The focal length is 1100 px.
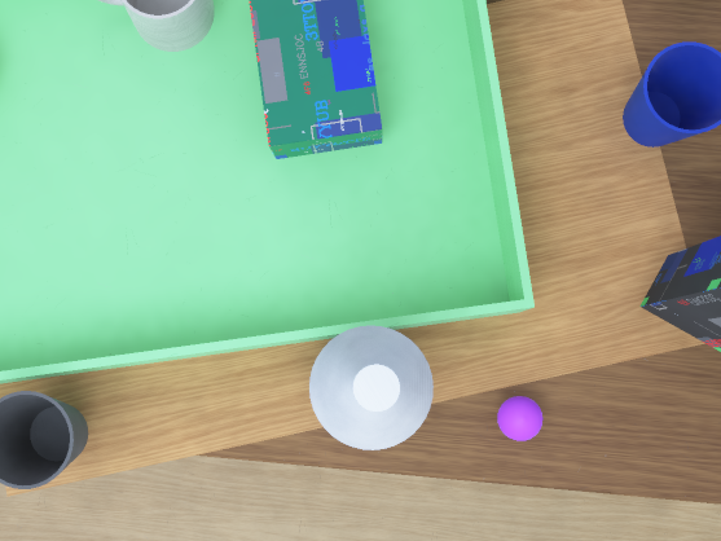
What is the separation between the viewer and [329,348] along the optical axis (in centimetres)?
77.9

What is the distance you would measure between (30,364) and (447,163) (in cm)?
43.0

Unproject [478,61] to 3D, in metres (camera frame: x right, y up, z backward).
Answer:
(0.107, 0.191, -1.014)

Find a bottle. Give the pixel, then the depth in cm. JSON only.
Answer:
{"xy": [370, 387], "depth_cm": 70.6}

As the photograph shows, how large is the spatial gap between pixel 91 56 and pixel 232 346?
32.0cm

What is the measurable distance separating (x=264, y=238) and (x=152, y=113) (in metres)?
0.161

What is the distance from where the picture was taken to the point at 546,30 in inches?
41.55

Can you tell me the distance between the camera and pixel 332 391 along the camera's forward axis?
75.4 cm

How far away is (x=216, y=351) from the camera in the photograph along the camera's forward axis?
954 millimetres

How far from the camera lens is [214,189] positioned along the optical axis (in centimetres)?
102.7

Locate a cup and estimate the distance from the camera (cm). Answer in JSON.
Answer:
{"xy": [30, 439], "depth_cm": 99.6}

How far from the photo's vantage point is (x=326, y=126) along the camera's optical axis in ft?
3.185

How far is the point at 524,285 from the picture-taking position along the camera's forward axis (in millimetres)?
954

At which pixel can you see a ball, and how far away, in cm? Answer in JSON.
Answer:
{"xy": [519, 418], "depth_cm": 97.9}

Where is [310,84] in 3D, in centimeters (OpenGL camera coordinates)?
(-4.5, 16.5, -97.5)

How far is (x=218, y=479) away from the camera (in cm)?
174.2
